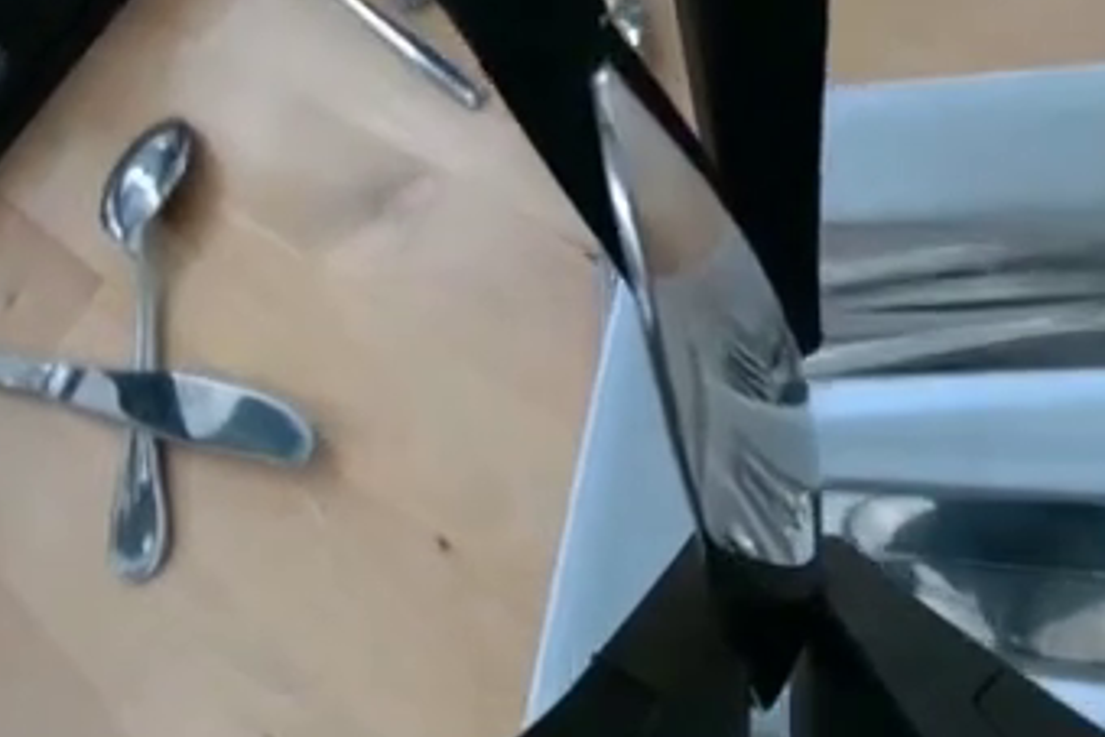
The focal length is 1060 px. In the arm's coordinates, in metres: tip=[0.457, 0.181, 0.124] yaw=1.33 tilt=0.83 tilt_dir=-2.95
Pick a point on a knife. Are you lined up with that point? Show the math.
Knife: pixel (693, 300)
Spot straight below the gripper: (777, 574)
Gap right in the image ≈ 0.004 m
Gap up in the image ≈ 0.016 m
Image right, in the arm's axes = (cos(yaw), sin(yaw)) = (cos(1.33), sin(1.33)) = (0.238, 0.971)
Image up, in the arm's axes = (-sin(yaw), cos(yaw)) = (-0.971, 0.238)
Move = gap right × image right + gap up × image up = 0.004 × (0.238, 0.971) + 0.016 × (-0.971, 0.238) = (-0.015, 0.008) m
Goal = tip + move = (0.457, 0.181) + (-0.015, 0.008) = (0.442, 0.189) m
Distance to move = √((-0.015)² + 0.008²) = 0.017 m
Lined up (within 0.02 m)? 0.017 < 0.02, so yes
